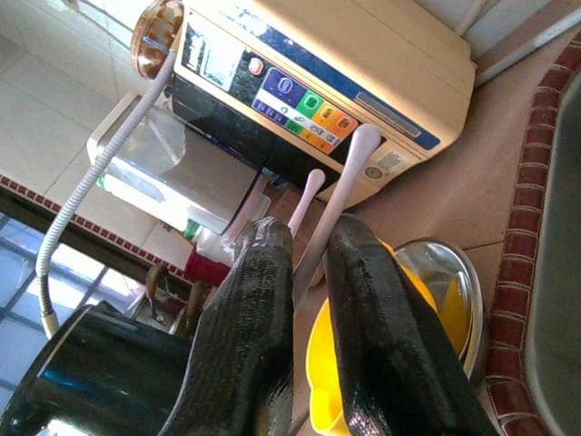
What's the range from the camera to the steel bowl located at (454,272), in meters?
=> 0.233 meters
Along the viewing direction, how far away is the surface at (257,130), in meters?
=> 0.425 meters
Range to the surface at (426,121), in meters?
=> 0.317 meters
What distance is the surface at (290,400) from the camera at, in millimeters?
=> 67 millimeters
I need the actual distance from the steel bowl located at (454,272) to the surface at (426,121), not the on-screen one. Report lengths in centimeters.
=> 14.5 centimeters
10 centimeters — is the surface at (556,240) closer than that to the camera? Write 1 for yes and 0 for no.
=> 0
